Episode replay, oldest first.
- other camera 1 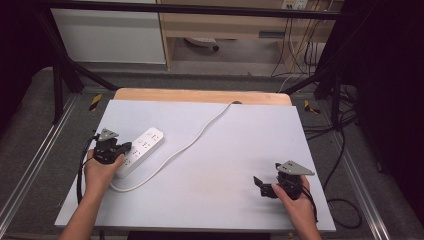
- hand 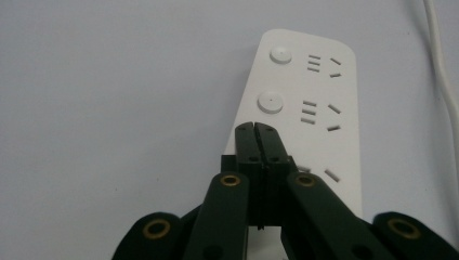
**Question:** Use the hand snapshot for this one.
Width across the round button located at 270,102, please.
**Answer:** 1.3cm

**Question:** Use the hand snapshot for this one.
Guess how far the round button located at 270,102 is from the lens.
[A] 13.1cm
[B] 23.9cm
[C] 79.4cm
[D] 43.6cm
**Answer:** [A] 13.1cm

